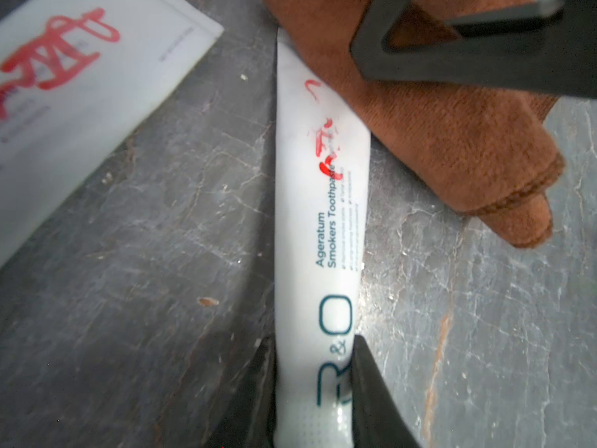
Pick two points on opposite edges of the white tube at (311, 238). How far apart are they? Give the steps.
True size ≈ 3.5 cm
Opposite edges: (275, 238), (363, 239)
Size in the image = √((363 - 275)² + (239 - 238)²) = 88 px
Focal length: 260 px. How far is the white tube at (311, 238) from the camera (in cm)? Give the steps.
Depth = focal length · true size / size in the image = 260 · 3.5 / 88 = 10.3 cm
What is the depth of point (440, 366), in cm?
12.7
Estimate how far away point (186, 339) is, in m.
0.09
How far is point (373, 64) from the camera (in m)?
0.10
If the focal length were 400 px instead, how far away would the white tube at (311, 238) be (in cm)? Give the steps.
Depth = focal length · true size / size in the image = 400 · 3.5 / 88 = 15.9 cm
